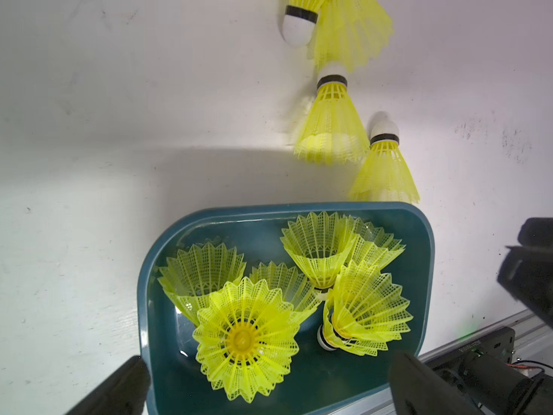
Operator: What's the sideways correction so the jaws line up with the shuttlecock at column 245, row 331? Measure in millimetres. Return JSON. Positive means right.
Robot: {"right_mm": -20}
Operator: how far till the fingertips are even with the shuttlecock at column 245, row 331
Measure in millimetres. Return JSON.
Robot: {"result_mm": 70}
